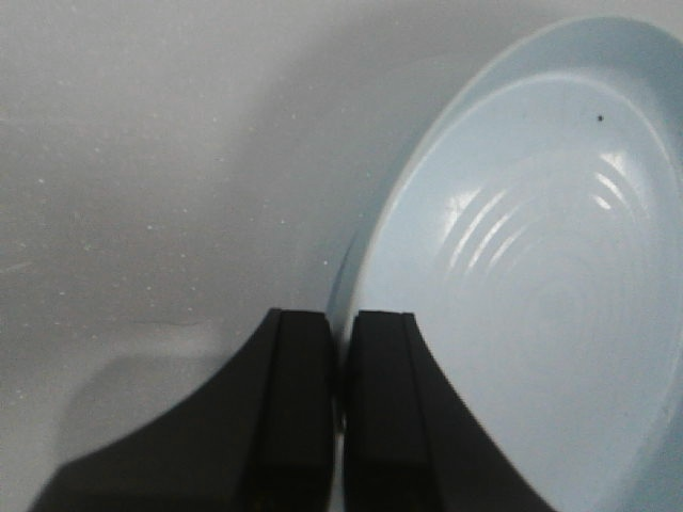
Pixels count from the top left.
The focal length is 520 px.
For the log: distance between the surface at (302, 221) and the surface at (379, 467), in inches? About 3.1 inches.
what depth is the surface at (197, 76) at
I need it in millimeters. About 126 millimeters.
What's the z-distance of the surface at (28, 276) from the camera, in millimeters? About 116 millimeters.
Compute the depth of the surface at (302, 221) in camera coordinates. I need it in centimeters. About 14.1 centimeters.
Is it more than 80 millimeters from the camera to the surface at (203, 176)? Yes.
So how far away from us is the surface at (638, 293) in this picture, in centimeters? About 19.1 centimeters.
